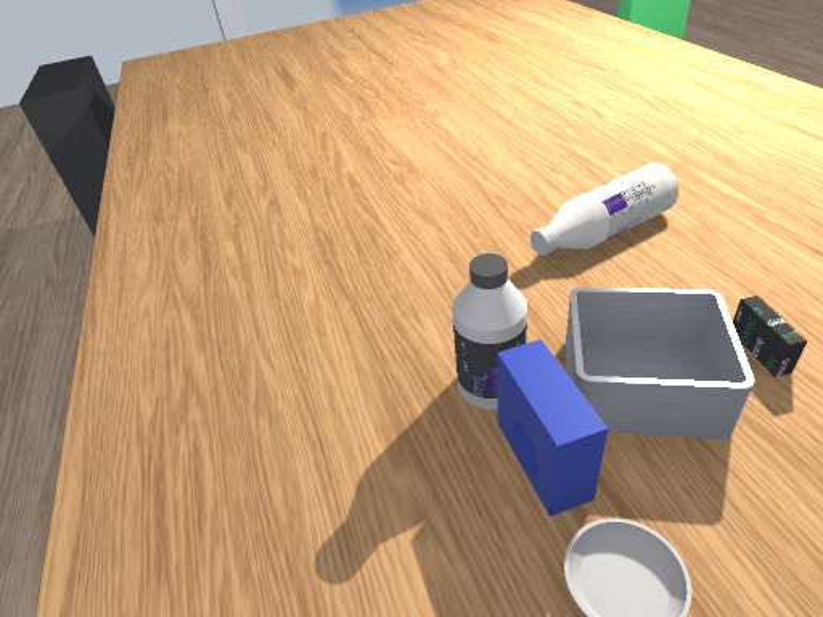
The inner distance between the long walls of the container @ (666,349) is 105 mm.
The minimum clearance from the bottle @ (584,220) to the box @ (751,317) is 166 mm.
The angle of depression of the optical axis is 41 deg.
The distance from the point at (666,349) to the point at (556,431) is 217 mm.
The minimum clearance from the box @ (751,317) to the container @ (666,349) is 33 mm.
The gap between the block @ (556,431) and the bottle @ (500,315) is 15 mm.
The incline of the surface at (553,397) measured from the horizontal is 0 deg.
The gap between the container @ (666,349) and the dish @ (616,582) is 88 mm.
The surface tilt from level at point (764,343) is 90 deg.
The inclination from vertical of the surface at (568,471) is 0 deg.
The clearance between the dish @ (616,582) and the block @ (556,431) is 23 mm.
